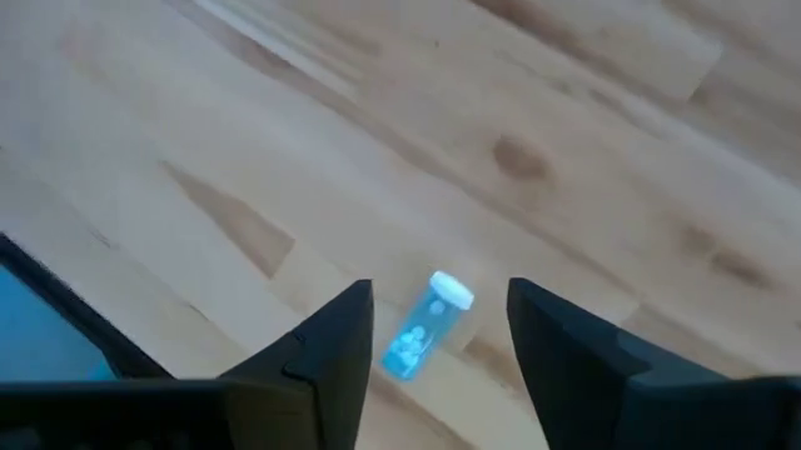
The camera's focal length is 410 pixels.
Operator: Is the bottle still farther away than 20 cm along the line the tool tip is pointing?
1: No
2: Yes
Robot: 1: No
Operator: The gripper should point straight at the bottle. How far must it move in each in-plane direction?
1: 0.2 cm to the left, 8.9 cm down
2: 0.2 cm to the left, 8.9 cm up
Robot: 1: 0.2 cm to the left, 8.9 cm down
